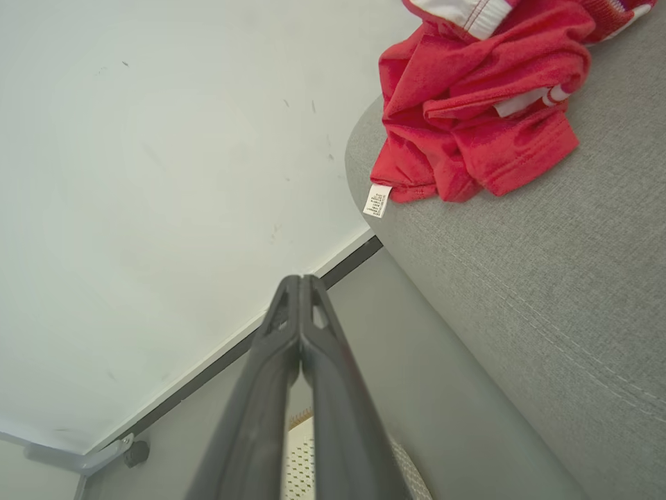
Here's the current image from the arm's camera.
For this image, is the surface at (28, 302) less than 30 centimetres away from the camera? -> no
Depth to the surface at (506, 105), please. A rough figure will do. -> 24 centimetres
need distance the surface at (129, 201) to the surface at (28, 302)
A rough figure will do. -> 33 centimetres
Which lies at a shorter distance from the camera: the surface at (84, 105) or the surface at (578, 339)? -> the surface at (578, 339)
I'm trying to figure out if the surface at (25, 464) or the surface at (129, 201) is closer to the camera. Which? -> the surface at (129, 201)
The surface at (109, 107) — depth? A rough figure will do. -> 53 centimetres
